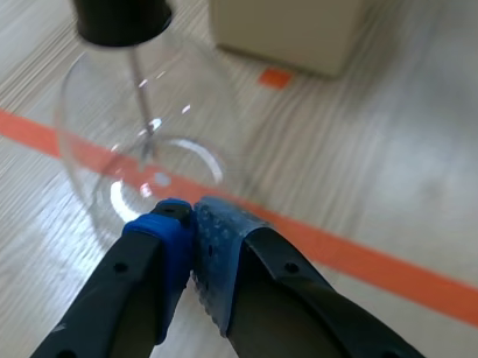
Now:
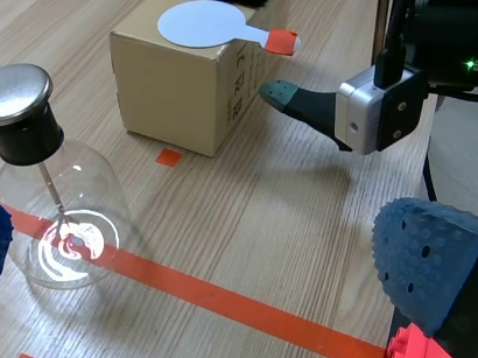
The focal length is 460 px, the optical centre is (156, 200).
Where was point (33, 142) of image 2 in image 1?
[130, 11]
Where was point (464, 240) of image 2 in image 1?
on the gripper
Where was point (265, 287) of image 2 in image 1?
[433, 250]
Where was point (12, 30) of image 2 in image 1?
out of view
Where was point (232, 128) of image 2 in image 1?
[356, 43]
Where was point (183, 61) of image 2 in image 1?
out of view
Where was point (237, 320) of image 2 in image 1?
[398, 294]
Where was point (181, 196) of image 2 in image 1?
[297, 126]
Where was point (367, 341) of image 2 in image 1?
out of view
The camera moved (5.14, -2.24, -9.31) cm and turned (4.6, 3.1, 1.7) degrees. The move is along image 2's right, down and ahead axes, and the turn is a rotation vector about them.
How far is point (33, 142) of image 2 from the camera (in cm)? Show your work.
Same point in image 1: (130, 11)
Lens distortion: small
Without the rotation = (130, 11) rotated by (-4.6, -3.1, -1.7) degrees = (101, 53)
Parallax in y = 53 − 142 = -89 px
Pixels from centre = 53 − 200 = -147 px
Depth = (focal length × move down − pixels from centre × move ahead) / parallax = (460 × (-2.24) − (-147) × (-9.31)) / (-89) = (-1030.4 − 1368.57) / (-89) = -2398.97 / (-89) = 27.0 cm
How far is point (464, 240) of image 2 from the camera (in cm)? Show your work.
Same point in image 1: it moves with the camera, so can't triangulate
Depth by eye ≈ 8.3 cm
